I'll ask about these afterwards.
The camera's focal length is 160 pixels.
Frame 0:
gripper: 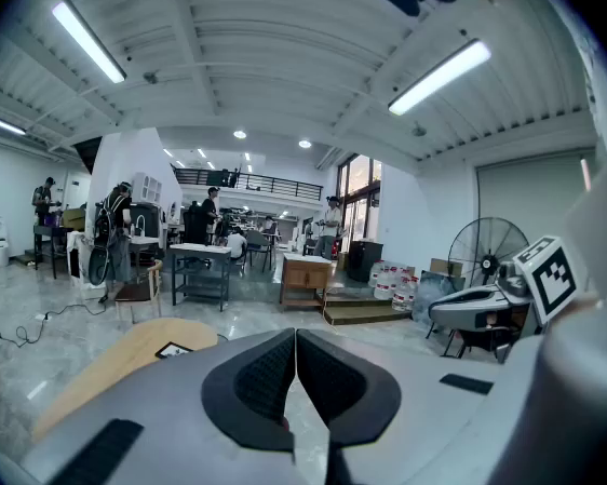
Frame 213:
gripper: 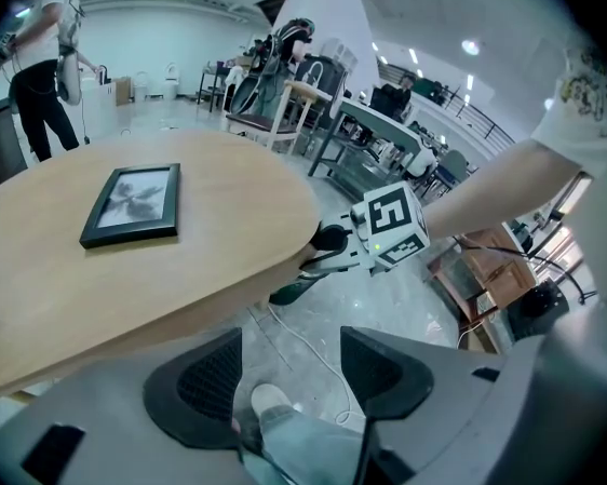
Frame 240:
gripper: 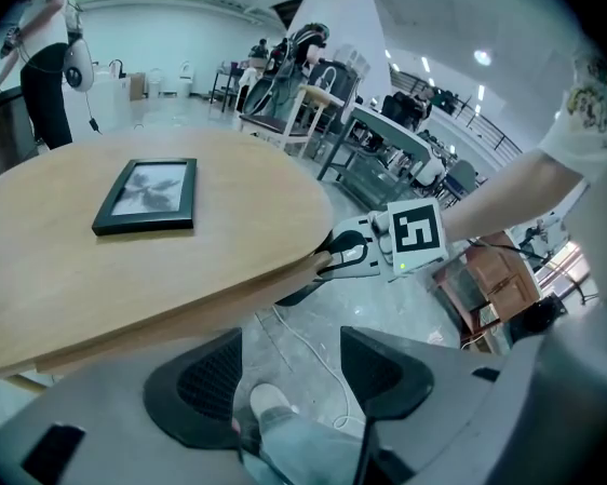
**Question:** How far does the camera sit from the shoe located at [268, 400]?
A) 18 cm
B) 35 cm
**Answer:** B

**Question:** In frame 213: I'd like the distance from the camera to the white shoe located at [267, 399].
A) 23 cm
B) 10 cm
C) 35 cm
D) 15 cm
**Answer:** C

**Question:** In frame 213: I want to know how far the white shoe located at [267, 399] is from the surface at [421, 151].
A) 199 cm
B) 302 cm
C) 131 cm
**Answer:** B

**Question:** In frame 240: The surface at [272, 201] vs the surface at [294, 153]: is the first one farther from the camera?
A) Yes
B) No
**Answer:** B

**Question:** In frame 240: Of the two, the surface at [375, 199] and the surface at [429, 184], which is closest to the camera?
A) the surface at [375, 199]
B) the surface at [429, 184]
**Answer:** A

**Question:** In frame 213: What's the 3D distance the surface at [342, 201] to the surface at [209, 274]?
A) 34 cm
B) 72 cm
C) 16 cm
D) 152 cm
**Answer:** D

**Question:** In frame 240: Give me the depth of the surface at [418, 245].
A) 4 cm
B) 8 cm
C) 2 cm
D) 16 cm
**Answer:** D

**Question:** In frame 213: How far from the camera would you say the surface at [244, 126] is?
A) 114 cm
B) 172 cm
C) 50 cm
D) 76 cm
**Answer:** D

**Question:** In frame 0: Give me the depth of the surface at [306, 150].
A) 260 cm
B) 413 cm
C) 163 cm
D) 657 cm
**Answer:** D

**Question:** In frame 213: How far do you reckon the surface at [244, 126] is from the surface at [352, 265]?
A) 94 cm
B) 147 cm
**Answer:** A

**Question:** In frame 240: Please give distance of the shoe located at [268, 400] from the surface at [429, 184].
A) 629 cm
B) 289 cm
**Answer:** B

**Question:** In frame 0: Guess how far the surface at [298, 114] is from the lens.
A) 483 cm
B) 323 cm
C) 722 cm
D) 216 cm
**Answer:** D

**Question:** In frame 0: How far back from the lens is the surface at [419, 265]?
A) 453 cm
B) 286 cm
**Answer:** B

